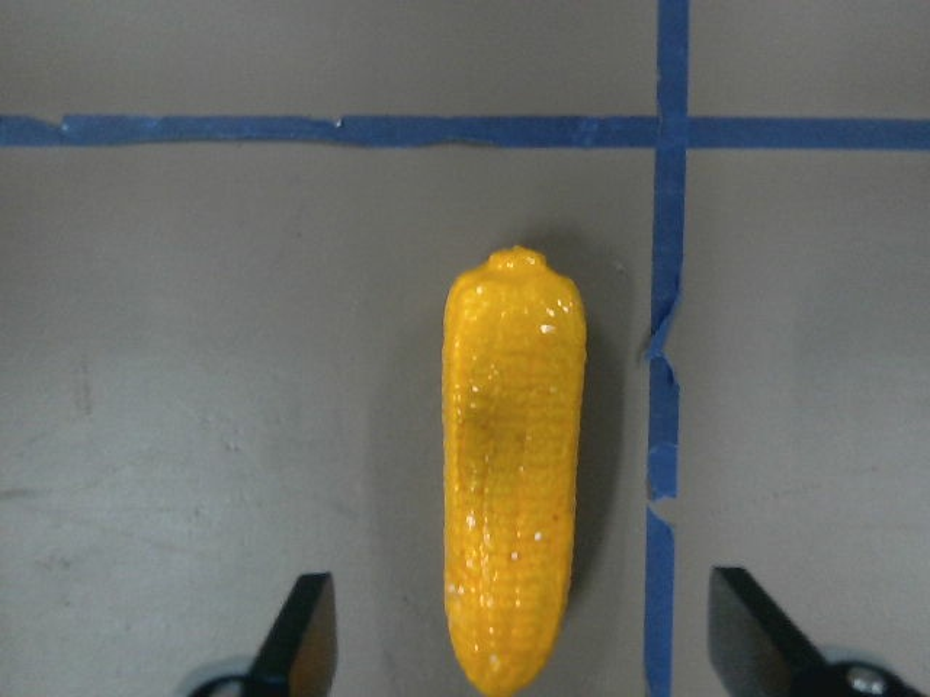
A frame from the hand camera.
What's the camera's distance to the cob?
Approximately 18.5 cm
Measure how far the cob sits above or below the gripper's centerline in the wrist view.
Up by 1.7 cm
